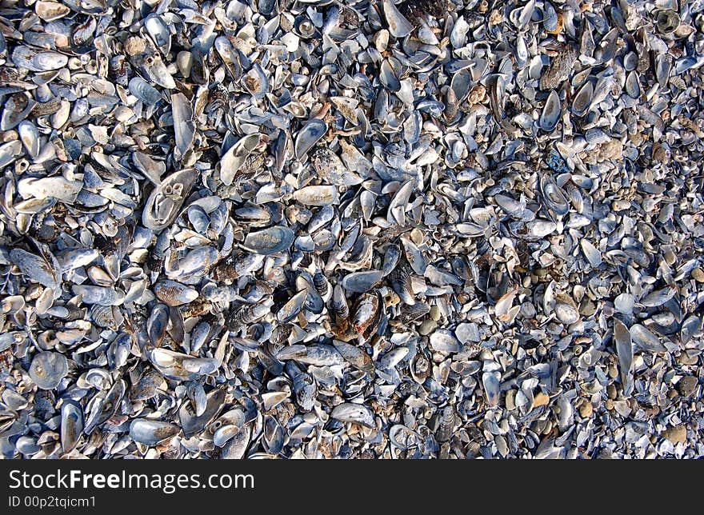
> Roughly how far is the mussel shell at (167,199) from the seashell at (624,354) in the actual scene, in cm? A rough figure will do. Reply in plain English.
The straight-line distance between the mussel shell at (167,199) and the seashell at (624,354) is 41 centimetres.
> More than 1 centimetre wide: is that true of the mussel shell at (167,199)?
Yes.
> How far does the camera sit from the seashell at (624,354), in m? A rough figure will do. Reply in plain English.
Relative to the camera, the seashell at (624,354) sits at a depth of 0.58 metres.
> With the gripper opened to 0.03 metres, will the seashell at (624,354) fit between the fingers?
Yes.
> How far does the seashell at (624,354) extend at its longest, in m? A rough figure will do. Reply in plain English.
The real-world length of the seashell at (624,354) comes to approximately 0.07 metres.
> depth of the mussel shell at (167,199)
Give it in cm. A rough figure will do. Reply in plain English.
The range from the camera to the mussel shell at (167,199) is 51 centimetres.
